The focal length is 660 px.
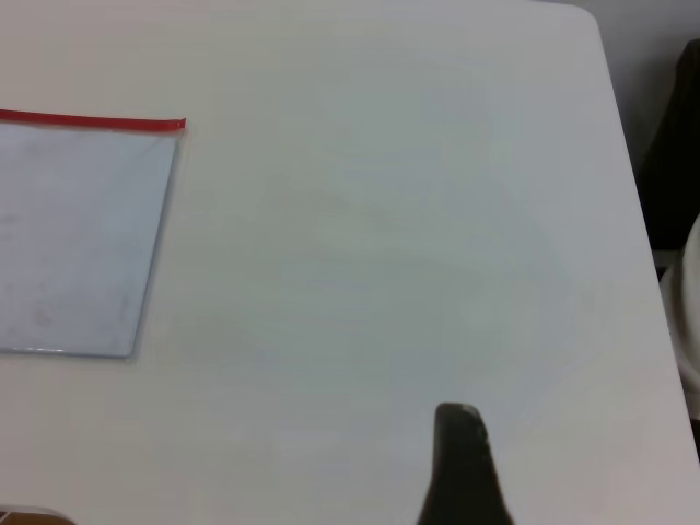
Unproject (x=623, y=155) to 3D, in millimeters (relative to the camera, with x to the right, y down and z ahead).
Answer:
(264, -106, 634)

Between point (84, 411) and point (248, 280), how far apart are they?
154mm

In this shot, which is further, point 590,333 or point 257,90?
point 257,90

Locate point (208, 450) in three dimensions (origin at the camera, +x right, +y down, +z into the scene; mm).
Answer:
(-94, 127, 465)

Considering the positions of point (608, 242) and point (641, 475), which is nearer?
point (641, 475)

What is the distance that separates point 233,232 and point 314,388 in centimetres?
15.5

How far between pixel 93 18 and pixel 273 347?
0.412m

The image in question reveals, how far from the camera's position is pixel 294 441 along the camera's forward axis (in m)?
0.472

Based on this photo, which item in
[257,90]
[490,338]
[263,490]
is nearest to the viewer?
[263,490]

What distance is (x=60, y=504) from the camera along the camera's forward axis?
0.441 metres

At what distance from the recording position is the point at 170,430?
1.544ft

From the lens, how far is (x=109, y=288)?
524 mm

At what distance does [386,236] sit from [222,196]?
147 millimetres

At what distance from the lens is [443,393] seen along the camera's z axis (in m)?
0.498

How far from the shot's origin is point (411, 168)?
0.610m

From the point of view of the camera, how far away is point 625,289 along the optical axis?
1.827 feet

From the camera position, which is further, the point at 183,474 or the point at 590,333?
the point at 590,333

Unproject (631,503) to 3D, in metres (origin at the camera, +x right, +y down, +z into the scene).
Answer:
(0.199, 0.164, 0.465)

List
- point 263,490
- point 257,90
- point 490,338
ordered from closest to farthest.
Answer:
point 263,490
point 490,338
point 257,90

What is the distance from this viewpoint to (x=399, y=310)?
1.747 ft

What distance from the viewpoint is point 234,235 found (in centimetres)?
55.8

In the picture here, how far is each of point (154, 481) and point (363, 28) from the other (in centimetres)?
49.2

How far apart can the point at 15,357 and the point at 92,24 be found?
1.190ft
